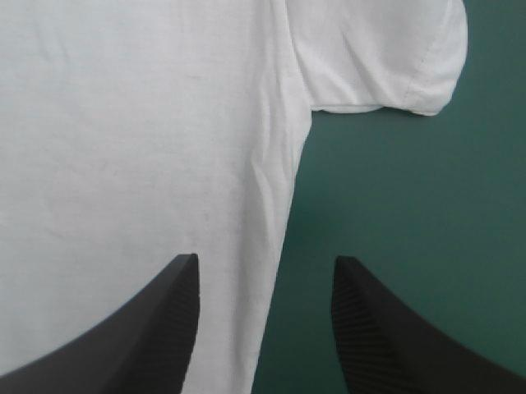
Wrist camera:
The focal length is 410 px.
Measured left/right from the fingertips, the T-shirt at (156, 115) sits 5.0 cm left.
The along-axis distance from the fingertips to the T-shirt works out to 8.0 cm.
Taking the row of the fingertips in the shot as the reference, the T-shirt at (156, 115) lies above it.
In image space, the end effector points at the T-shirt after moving up.
